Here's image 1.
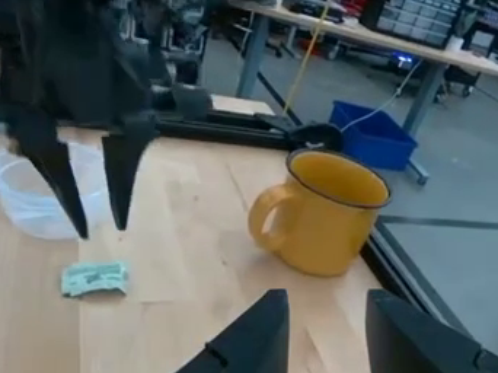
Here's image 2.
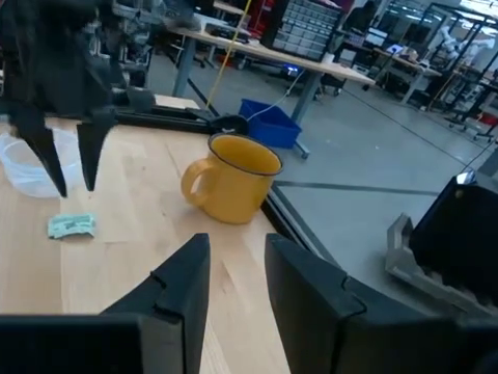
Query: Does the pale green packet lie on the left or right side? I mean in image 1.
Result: Left.
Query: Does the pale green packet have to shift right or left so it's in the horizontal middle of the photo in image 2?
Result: Right.
